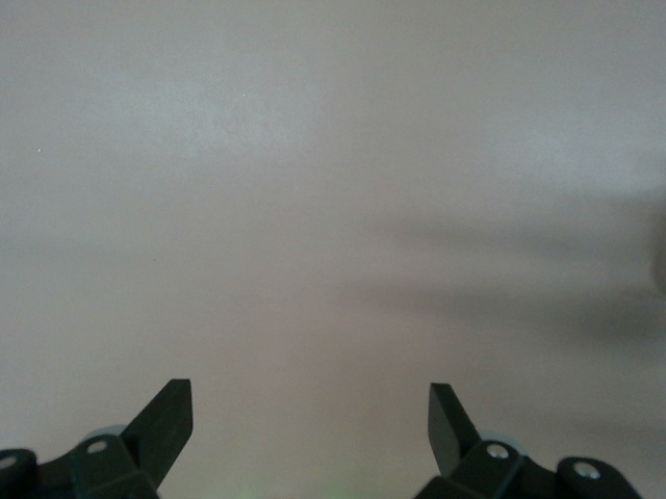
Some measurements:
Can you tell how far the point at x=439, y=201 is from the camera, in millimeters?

around 544 mm

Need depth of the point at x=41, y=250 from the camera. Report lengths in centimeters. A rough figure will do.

around 56 cm

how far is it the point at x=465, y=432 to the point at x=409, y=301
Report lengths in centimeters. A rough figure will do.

around 46 cm

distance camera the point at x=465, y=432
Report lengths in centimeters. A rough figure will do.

around 12 cm

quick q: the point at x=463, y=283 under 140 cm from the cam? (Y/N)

Y

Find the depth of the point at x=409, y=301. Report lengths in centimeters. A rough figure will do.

around 57 cm

